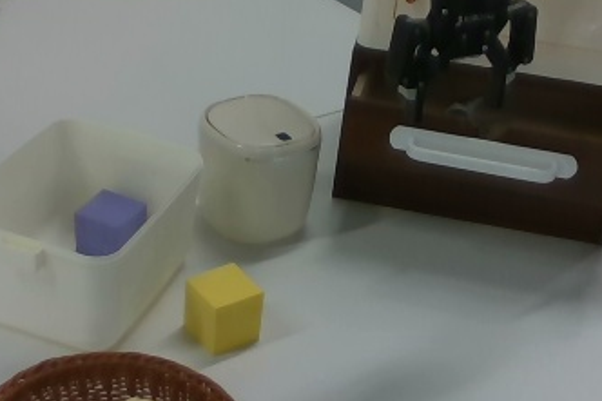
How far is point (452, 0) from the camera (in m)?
0.977
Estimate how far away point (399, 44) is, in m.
1.001
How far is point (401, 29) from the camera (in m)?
0.997
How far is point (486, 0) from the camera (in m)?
0.970
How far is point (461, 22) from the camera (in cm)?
100.3
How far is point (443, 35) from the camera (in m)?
1.002
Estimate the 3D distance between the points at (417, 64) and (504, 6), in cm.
9.7
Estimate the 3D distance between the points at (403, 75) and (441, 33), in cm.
5.0
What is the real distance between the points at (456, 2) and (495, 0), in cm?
3.5
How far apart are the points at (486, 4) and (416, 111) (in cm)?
12.2
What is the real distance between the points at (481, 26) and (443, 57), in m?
0.047
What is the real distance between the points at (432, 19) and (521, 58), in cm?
11.1
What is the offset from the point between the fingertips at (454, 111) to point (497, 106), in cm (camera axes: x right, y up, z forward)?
4.3, 0.6, 0.6
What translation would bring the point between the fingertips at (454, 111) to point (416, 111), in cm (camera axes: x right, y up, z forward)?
-4.1, -0.3, -3.1
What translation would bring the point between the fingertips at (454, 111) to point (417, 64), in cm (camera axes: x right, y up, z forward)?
-4.0, 4.0, -3.9
